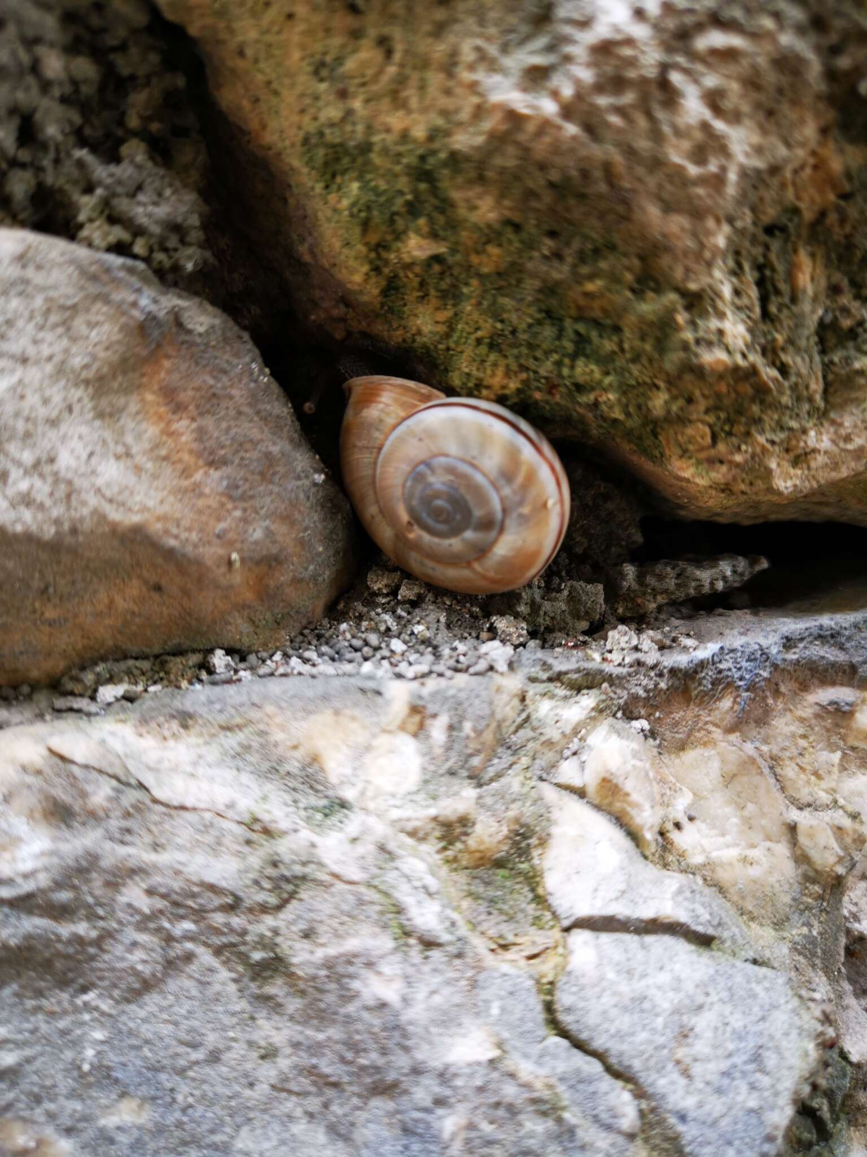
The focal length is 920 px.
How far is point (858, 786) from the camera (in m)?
0.082
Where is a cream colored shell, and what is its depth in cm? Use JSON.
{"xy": [451, 486], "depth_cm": 7.8}
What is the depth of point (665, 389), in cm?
7.3
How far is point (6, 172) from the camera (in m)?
0.069
